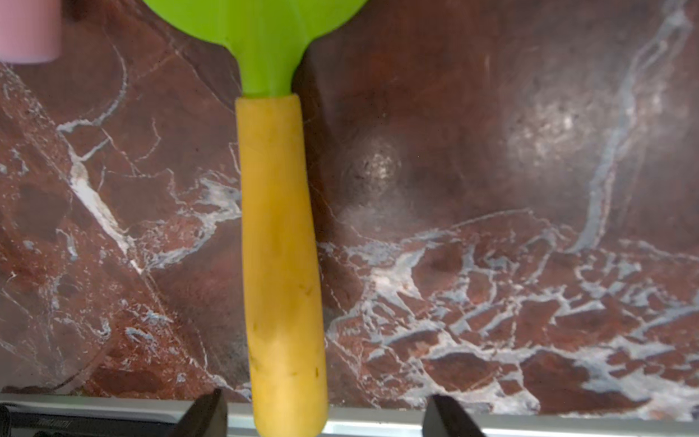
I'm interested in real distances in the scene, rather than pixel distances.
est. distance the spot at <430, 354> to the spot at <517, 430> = 4.8 centimeters
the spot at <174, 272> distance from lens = 15.4 centimeters
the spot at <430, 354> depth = 14.8 centimeters
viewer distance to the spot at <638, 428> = 14.6 centimeters
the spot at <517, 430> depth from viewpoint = 16.0 centimeters
